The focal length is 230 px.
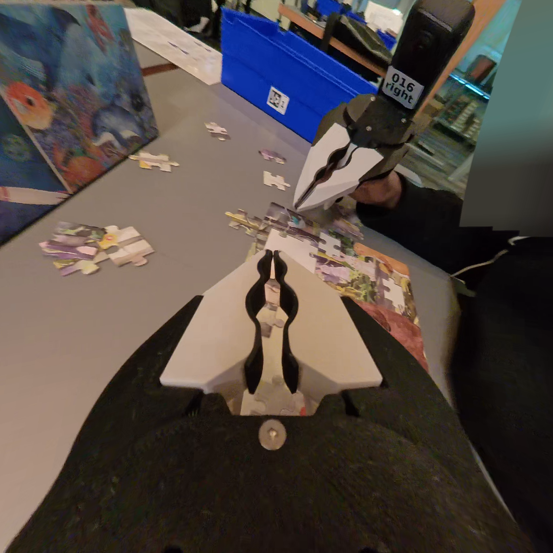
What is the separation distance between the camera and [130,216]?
21.7 centimetres

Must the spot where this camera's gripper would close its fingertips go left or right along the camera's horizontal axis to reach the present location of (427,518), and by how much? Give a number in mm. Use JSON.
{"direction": "right", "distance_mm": 26}

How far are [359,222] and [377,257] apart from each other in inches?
2.80

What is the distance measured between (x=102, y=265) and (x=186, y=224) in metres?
0.08

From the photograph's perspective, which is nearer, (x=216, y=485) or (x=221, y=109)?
(x=216, y=485)

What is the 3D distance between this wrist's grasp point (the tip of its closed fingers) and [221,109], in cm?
39.8

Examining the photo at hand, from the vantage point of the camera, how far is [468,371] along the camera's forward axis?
238 mm

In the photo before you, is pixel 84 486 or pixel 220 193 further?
pixel 220 193

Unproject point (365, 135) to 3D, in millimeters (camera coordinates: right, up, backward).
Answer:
(92, 145, -239)

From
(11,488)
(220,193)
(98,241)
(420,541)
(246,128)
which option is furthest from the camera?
(246,128)

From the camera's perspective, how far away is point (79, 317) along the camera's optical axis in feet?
0.51

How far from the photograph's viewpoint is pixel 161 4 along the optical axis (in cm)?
147.3

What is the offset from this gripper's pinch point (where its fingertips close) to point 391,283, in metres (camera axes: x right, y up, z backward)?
(0.150, -0.023, -0.150)

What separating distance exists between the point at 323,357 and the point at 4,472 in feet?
0.54

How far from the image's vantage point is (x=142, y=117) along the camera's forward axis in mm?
266

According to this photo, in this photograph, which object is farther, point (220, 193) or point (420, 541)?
point (220, 193)

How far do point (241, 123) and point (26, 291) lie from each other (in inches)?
15.59

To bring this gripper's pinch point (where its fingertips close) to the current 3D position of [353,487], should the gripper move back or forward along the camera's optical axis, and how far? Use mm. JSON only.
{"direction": "back", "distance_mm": 110}

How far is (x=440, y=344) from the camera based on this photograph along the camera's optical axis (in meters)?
0.27

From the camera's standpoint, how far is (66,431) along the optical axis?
125 millimetres

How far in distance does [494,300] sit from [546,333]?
6.8 cm

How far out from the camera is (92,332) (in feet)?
0.51

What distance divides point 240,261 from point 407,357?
7.24 inches

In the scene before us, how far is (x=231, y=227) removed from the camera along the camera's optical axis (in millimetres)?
256

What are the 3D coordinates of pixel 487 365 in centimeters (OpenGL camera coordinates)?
(20.8, -8.7, -22.8)

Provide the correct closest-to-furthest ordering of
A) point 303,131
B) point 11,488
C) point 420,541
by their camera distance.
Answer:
point 420,541, point 11,488, point 303,131

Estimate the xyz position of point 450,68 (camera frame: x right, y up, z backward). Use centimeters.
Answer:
(150.4, 179.2, -200.4)
